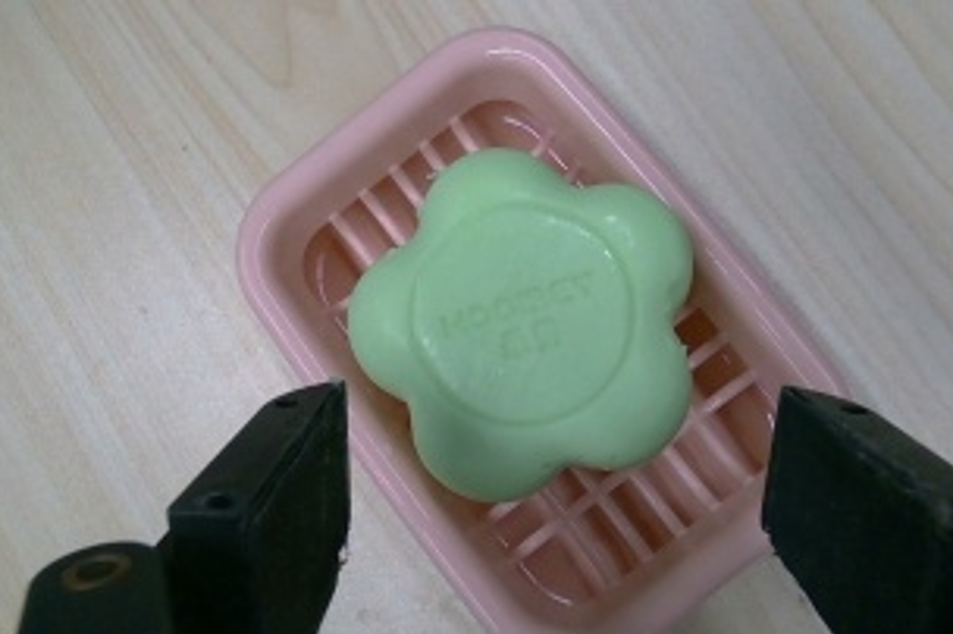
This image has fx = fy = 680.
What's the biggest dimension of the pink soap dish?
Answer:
4.7 inches
